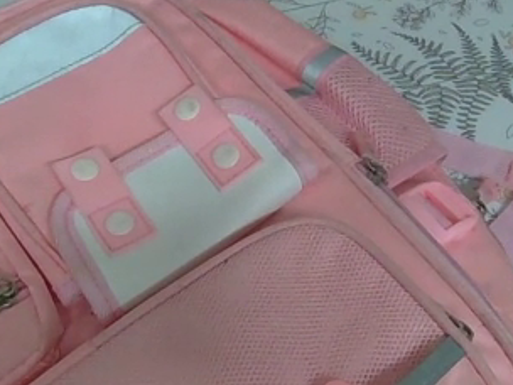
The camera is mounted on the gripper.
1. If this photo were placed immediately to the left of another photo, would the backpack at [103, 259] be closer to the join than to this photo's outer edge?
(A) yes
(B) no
B
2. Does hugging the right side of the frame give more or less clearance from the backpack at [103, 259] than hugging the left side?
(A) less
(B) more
B
